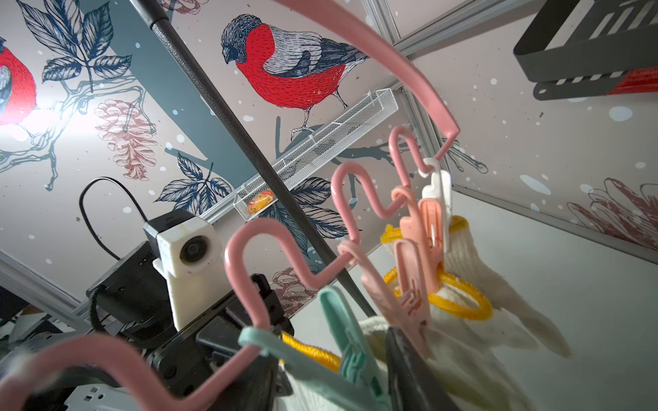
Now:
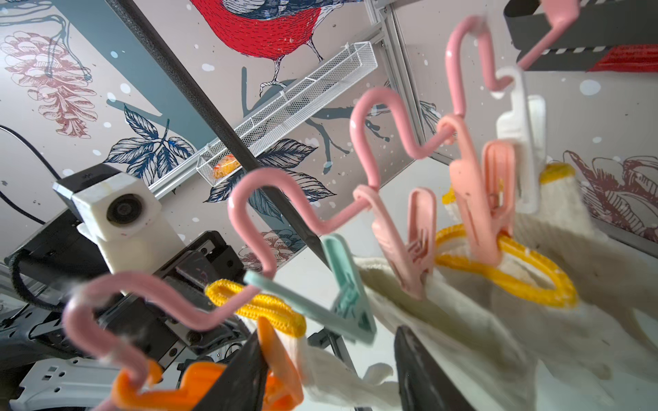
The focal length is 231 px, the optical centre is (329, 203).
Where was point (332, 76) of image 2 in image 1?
[356, 120]
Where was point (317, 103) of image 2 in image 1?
[341, 145]
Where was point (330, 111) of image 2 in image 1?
[354, 151]
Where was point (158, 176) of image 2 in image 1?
[199, 212]
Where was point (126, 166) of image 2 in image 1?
[174, 204]
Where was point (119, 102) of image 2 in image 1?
[174, 150]
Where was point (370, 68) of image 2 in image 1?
[391, 111]
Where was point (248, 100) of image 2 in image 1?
[281, 144]
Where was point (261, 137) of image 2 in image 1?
[291, 175]
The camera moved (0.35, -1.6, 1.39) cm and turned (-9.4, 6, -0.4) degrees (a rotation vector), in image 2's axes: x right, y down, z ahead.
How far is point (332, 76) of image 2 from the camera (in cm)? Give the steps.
Same point in image 1: (356, 120)
Lens distortion: small, but non-square pixels can throw off triangulation
Depth by eye ≈ 53.5 cm
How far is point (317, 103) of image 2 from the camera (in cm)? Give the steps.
Same point in image 1: (341, 145)
Lens distortion: small, but non-square pixels can throw off triangulation
Depth by eye ≈ 53.3 cm
